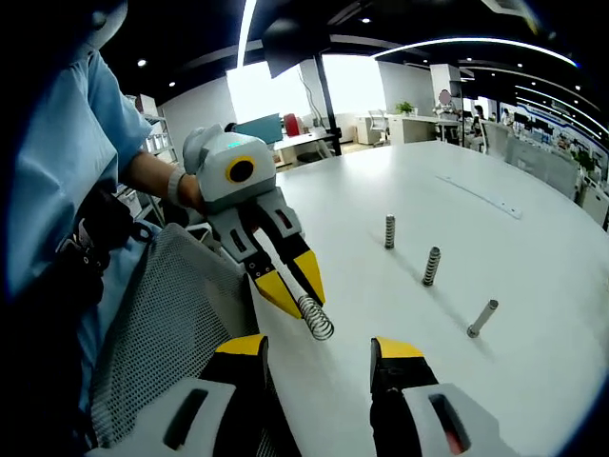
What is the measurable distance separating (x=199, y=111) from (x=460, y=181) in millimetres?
4834

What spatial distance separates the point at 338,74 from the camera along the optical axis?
10.853 feet

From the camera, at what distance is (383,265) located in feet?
0.93

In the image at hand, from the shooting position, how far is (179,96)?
287.7cm

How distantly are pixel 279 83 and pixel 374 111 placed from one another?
213.9cm

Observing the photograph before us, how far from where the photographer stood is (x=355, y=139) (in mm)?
4295

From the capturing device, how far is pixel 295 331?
22.5 cm

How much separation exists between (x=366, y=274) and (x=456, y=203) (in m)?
0.31

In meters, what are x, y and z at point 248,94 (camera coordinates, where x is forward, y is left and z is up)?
(3.244, 1.336, 3.086)

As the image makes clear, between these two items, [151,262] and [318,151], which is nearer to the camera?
[151,262]

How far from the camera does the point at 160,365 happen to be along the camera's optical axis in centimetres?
12.5

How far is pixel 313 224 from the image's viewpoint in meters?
0.41

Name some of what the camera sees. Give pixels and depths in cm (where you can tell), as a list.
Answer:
- spring [316,318]: 14.1 cm
- bare pin [482,318]

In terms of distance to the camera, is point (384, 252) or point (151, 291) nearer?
point (151, 291)

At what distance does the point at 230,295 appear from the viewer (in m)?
0.29

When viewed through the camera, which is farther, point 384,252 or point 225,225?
point 384,252

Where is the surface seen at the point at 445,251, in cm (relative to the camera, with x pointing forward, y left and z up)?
(27.3, -21.2, -1.5)
